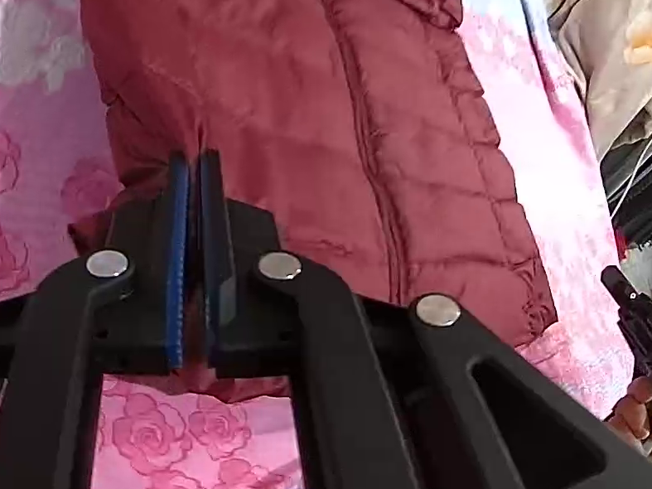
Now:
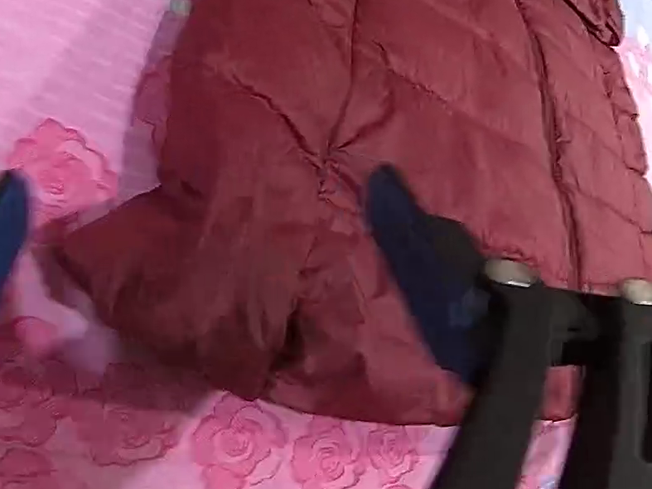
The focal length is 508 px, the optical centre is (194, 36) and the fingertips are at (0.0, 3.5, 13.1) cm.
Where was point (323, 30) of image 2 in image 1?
[113, 68]
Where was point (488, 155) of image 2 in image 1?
[283, 161]
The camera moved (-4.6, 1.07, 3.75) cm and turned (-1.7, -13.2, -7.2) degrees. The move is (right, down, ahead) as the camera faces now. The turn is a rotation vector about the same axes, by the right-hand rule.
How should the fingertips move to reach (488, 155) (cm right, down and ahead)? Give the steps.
Same point in image 1: (283, 161)
Lens distortion: too large to triangulate
Estimated depth: about 22.1 cm
Right of the camera: about 14.9 cm
Down from the camera: about 6.0 cm
Offset = (right, down, depth) - fingertips = (14.9, 6.0, 22.1) - (0.0, 3.5, 13.1) = (14.9, 2.5, 9.0) cm
Between the fingers? no
